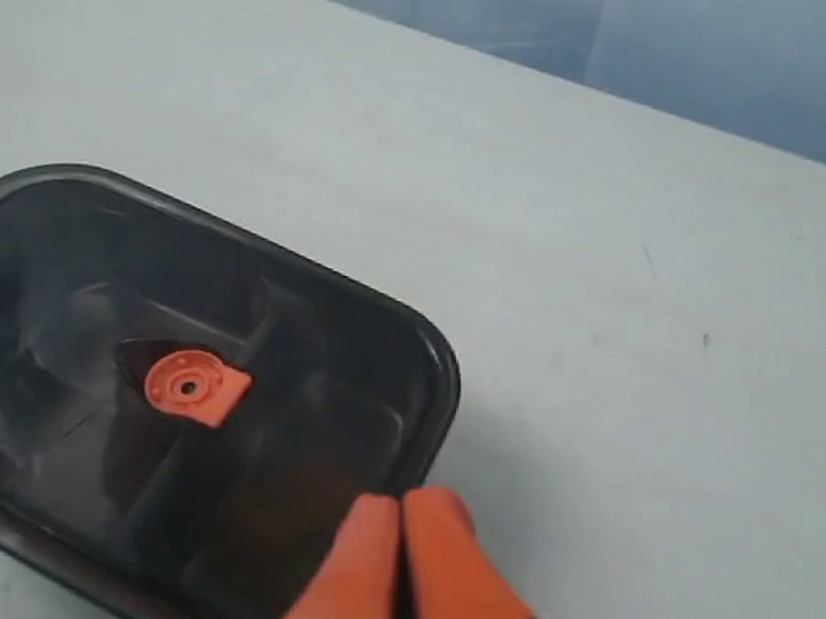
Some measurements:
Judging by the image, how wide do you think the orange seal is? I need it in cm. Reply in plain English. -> I'd put it at 3.7 cm.
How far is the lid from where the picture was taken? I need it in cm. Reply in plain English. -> About 30.6 cm.
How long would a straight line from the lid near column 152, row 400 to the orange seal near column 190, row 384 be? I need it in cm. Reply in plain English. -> 1.6 cm or so.
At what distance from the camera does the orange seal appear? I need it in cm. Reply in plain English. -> Around 31.2 cm.
